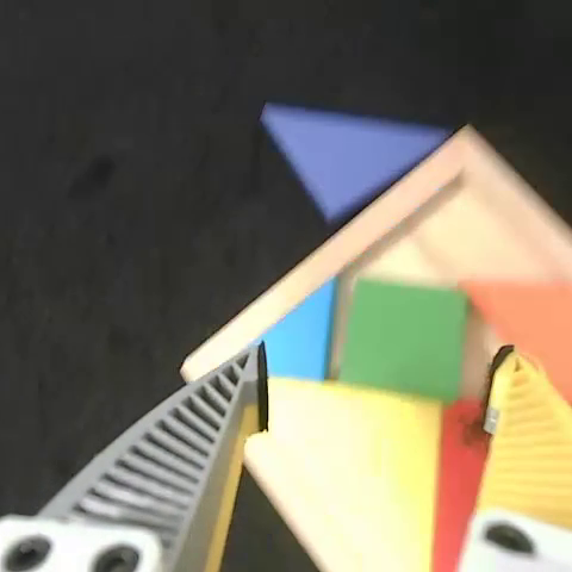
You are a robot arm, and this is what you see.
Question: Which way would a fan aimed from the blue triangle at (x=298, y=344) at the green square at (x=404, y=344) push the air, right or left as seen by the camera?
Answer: right

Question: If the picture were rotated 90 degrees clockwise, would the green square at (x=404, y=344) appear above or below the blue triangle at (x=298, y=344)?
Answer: below

